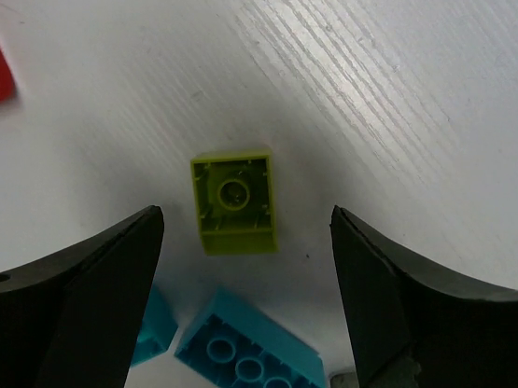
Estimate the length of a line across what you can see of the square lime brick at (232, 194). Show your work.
Actual span ≈ 4.4 cm
Edges: (230, 152), (237, 253)
Apparent span = sqrt((237 - 230)^2 + (253 - 152)^2) = 101 px
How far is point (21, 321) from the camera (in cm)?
6.3
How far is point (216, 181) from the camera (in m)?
0.149
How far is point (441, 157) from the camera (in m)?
0.160
